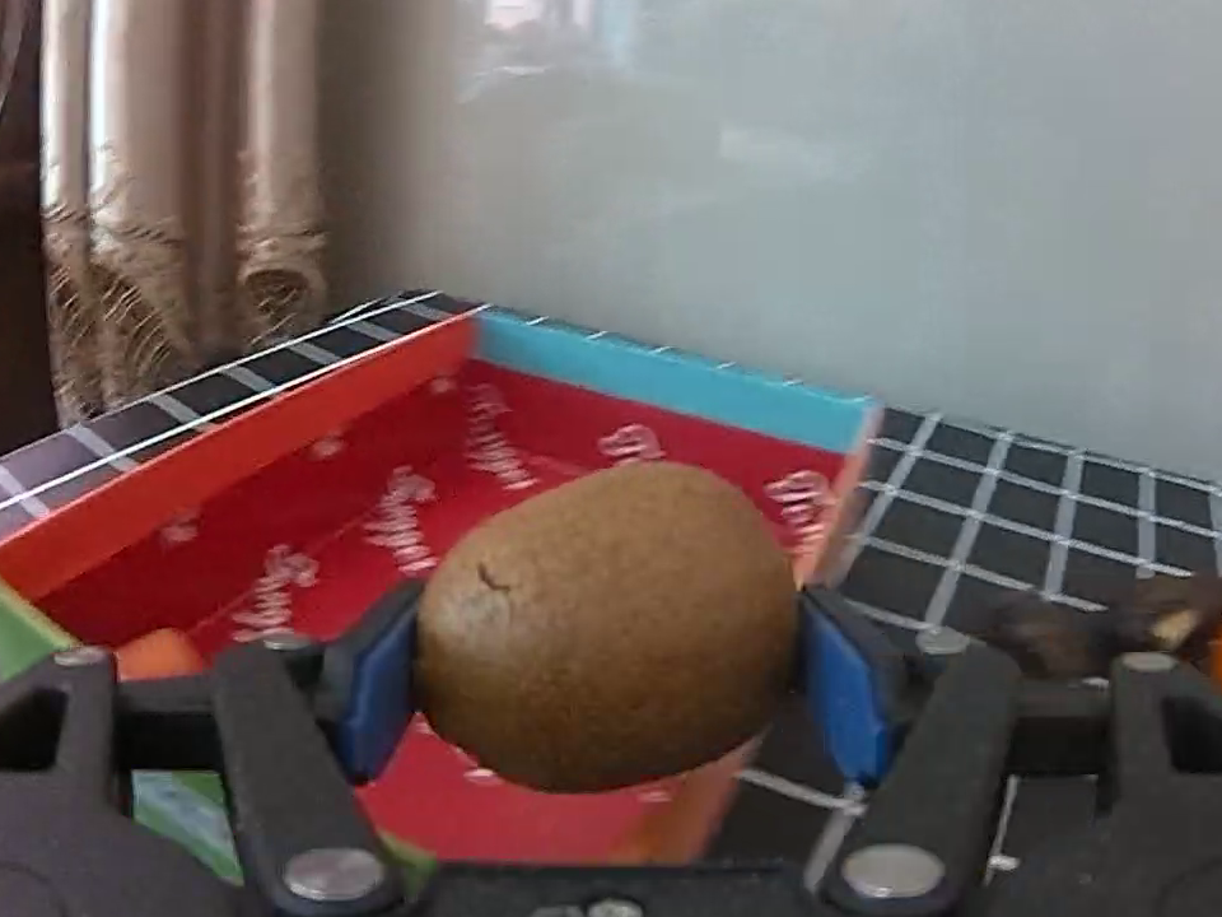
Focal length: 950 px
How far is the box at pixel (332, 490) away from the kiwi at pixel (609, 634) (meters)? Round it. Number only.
0.23
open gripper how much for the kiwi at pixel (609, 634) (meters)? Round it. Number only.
0.05
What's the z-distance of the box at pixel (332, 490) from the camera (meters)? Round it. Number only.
0.32
